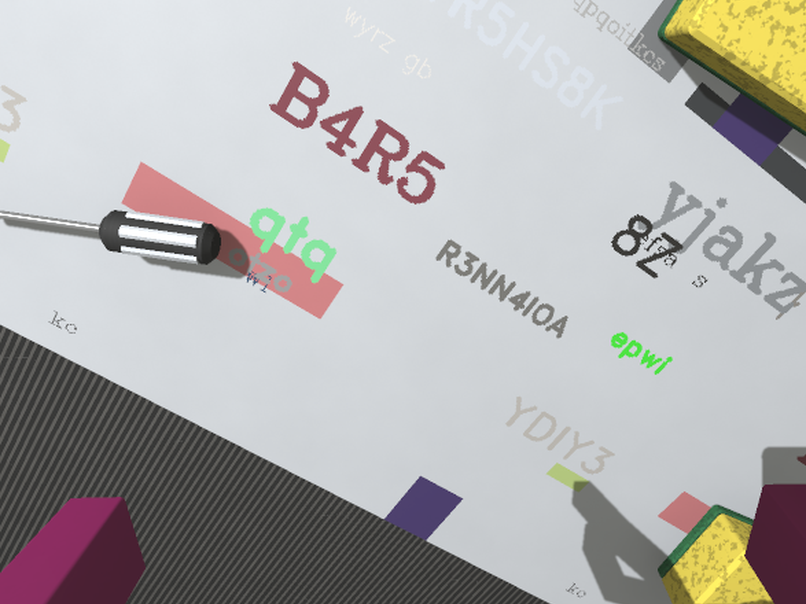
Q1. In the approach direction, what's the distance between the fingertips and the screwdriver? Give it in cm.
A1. 15.3 centimeters.

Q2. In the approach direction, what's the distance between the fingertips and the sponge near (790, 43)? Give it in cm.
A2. 14.2 centimeters.

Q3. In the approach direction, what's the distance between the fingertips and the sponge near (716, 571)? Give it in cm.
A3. 14.1 centimeters.

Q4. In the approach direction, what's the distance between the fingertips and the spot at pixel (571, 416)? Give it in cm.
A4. 17.1 centimeters.

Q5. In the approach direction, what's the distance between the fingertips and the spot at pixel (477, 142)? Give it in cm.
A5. 17.2 centimeters.

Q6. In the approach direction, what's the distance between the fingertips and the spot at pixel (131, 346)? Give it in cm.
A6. 17.1 centimeters.

